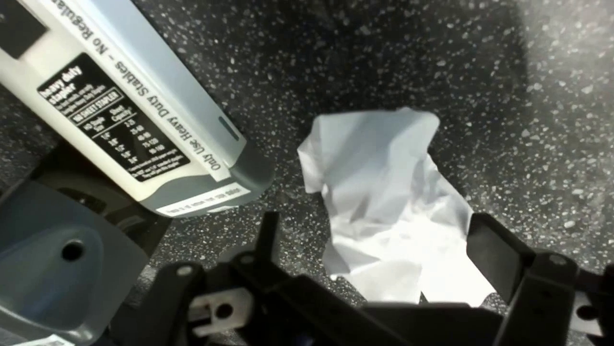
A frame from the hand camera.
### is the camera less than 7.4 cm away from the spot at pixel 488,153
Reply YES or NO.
NO

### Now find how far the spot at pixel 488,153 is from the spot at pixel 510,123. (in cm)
It comes to 1.8 cm.

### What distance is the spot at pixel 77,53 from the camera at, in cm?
The depth is 14.3 cm.

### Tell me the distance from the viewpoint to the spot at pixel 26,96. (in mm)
The depth is 165 mm.

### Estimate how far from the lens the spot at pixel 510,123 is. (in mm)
Estimated at 151 mm.

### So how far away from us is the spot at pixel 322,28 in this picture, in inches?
About 5.5 in.

